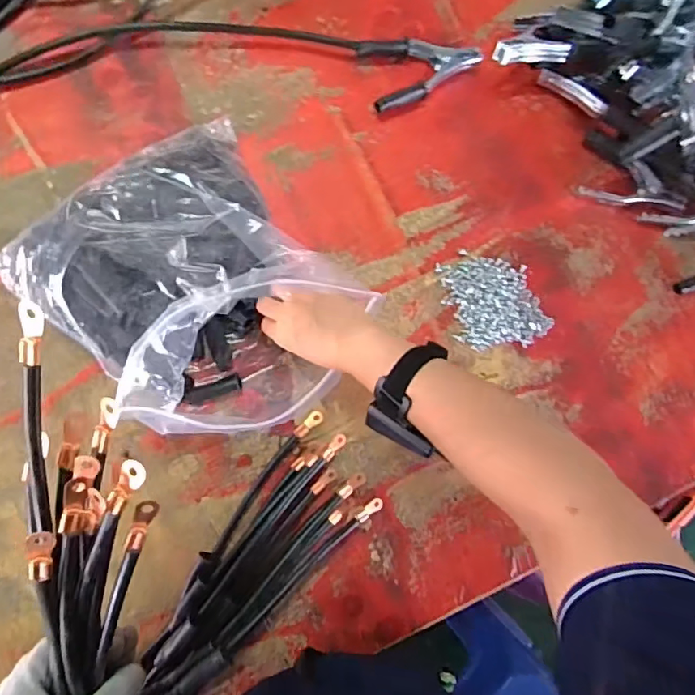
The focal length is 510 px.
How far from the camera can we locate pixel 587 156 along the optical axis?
2.175 feet

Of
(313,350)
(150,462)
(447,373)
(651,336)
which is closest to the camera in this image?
(447,373)

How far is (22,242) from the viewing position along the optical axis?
48.7cm

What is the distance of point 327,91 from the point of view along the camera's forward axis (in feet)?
2.025

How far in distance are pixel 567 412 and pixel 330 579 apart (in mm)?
342

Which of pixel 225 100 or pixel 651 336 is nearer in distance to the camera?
pixel 225 100

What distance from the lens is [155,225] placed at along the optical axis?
459 mm

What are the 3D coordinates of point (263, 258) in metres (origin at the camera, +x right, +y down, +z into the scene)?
(-0.086, -0.088, 0.504)

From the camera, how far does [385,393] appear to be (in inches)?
16.29

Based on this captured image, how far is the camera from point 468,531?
0.592m

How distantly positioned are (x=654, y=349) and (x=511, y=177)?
0.278 m

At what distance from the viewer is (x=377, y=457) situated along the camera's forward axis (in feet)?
1.918

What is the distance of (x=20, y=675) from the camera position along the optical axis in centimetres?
33.8

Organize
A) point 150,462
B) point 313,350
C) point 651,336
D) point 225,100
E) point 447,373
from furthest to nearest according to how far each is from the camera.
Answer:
point 651,336, point 225,100, point 150,462, point 313,350, point 447,373

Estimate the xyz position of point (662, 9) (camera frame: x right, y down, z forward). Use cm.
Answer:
(38.0, -41.1, 65.7)

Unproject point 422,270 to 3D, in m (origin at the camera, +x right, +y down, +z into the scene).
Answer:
(0.087, -0.092, 0.618)

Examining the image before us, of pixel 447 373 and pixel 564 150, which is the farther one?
pixel 564 150

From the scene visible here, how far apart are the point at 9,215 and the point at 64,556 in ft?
1.403

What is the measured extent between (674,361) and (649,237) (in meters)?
0.158

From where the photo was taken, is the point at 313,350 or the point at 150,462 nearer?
the point at 313,350

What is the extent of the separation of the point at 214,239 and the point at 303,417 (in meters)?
0.223

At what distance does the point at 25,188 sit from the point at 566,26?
2.160 feet

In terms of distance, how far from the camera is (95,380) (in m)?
0.540
